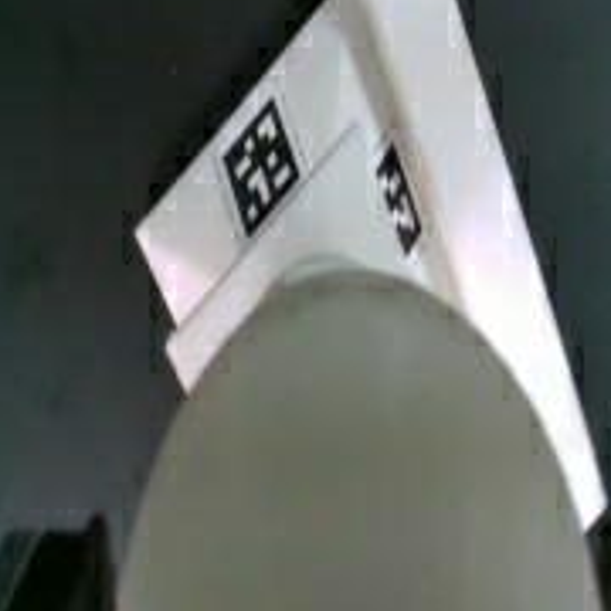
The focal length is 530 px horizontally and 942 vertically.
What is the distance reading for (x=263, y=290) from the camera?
0.13m

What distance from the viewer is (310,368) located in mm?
65

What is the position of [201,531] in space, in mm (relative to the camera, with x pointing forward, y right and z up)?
(63, -12, -15)

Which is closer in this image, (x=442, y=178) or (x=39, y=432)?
(x=442, y=178)

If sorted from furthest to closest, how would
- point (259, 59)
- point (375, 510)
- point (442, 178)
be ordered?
point (259, 59) > point (442, 178) > point (375, 510)

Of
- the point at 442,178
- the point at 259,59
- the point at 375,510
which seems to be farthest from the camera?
the point at 259,59

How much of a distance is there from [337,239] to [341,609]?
0.07 metres

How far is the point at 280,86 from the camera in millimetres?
173

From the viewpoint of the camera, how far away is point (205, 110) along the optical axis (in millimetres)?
185

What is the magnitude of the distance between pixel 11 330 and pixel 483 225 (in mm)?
164

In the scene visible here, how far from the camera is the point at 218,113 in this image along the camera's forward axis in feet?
0.61

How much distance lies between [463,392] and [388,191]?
0.379 ft

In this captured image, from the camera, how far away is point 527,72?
0.19 meters

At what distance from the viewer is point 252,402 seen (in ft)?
0.21

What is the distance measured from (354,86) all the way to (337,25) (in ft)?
0.04

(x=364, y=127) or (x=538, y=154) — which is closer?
(x=364, y=127)

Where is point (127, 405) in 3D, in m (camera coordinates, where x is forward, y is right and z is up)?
(0.202, -0.066, -0.021)

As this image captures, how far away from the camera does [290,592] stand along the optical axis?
2.38 inches

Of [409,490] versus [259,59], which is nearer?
[409,490]

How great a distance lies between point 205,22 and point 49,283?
7.7 cm

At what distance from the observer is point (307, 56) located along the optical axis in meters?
0.17

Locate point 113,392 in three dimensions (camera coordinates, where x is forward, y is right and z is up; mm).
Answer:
(201, -71, -18)
